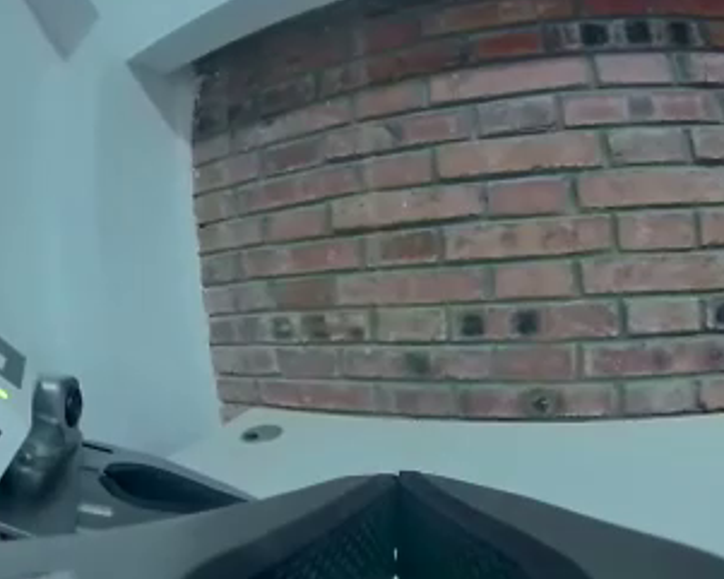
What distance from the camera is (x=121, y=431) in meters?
0.549

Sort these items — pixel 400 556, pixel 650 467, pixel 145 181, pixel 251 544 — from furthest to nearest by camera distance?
pixel 145 181 > pixel 650 467 > pixel 400 556 > pixel 251 544

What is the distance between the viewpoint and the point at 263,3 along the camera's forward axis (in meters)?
0.495

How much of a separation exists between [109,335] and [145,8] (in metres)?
0.593

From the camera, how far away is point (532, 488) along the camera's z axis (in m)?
0.331

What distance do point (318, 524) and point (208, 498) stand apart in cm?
12.5

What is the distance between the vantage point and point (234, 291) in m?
0.685

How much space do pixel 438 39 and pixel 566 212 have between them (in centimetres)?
33.4

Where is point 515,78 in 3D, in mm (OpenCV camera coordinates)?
(217, -313, 462)

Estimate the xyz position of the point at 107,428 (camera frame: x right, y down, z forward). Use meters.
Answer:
(-0.431, 0.225, 0.527)

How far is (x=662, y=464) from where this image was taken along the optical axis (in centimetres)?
30.4

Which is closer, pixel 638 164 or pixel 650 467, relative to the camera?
pixel 650 467

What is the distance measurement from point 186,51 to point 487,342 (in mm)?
736

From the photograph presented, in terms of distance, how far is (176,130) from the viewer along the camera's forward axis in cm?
68.2

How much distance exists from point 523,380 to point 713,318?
0.958 feet

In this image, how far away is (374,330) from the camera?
57.3 centimetres

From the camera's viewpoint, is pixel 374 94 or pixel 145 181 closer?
pixel 374 94

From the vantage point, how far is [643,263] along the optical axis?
409 millimetres

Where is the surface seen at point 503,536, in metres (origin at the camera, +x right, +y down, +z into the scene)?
(0.030, 0.053, 0.065)

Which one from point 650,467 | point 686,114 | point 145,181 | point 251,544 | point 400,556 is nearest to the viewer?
point 251,544

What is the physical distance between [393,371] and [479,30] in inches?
21.74

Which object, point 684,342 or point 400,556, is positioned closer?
point 400,556

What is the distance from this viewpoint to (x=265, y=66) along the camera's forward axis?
62.7 centimetres
